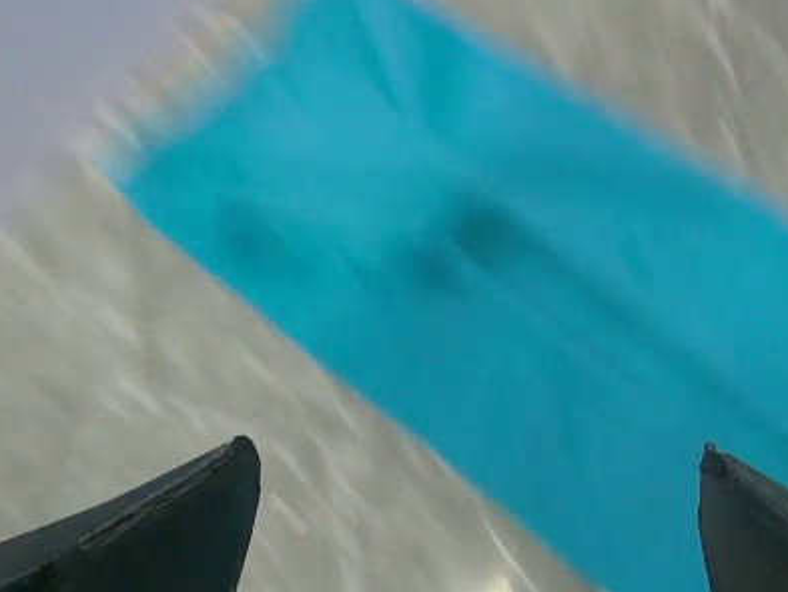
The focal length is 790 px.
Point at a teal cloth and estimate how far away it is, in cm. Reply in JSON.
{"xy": [574, 308], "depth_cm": 43.4}
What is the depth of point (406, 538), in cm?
41.2
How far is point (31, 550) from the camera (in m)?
0.092
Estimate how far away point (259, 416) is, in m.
0.440
